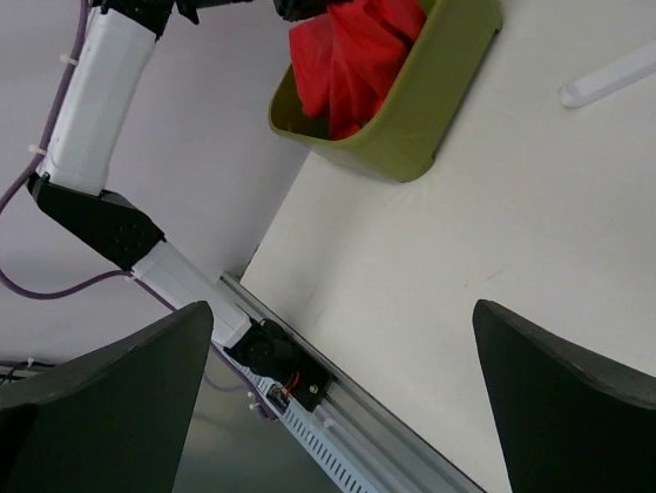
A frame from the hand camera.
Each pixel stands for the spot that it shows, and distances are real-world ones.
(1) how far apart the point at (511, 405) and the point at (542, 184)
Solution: 54.5 cm
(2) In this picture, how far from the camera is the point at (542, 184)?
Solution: 59.2 cm
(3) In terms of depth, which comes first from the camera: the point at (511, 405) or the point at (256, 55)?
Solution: the point at (511, 405)
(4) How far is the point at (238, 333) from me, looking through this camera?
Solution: 65.0 cm
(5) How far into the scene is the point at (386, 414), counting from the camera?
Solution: 62.4 cm
